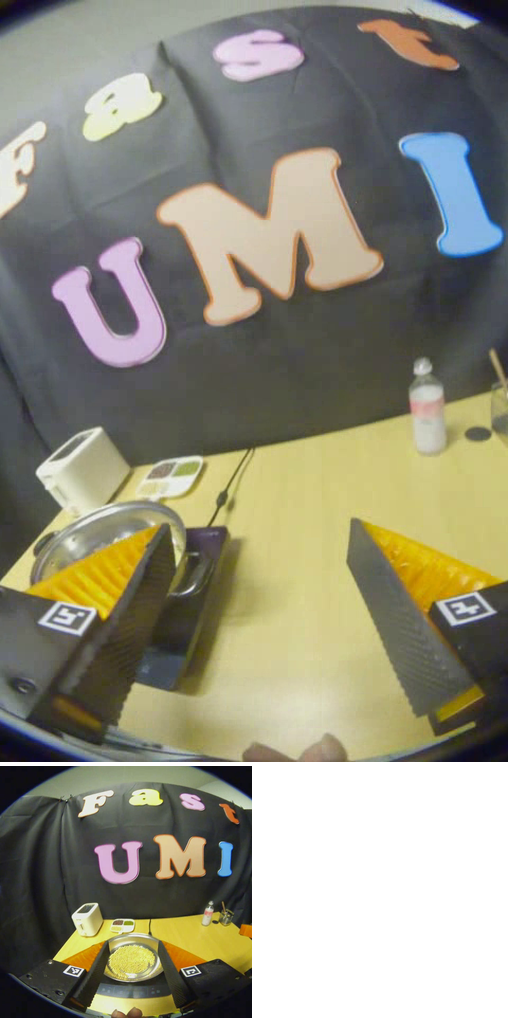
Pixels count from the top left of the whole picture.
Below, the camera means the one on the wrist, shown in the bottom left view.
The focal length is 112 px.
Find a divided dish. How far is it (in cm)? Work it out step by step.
Location: (122, 925)
Edge pixels: (110, 926), (134, 926)
Span in pixels = 134 - 110 = 24 px
True span ≈ 15.7 cm
Distance = focal length · true span / span in pixels = 112 · 15.7 / 24 = 73.3 cm
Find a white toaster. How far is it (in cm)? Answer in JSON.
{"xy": [87, 919], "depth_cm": 56.0}
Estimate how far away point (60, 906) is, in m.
0.69
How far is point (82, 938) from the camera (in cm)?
58.2
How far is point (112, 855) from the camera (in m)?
0.65
